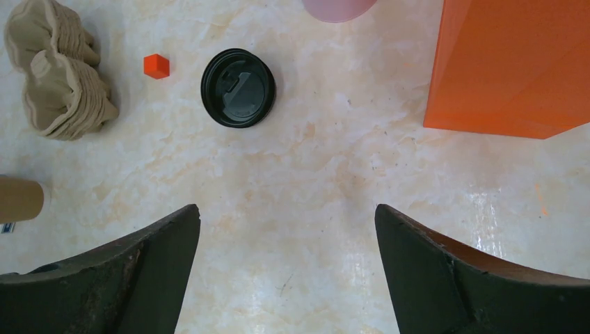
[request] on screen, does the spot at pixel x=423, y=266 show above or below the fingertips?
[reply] below
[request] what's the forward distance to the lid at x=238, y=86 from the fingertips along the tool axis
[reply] 0.238 metres
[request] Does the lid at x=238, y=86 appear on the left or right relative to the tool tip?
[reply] left
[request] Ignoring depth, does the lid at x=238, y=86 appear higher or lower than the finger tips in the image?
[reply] higher
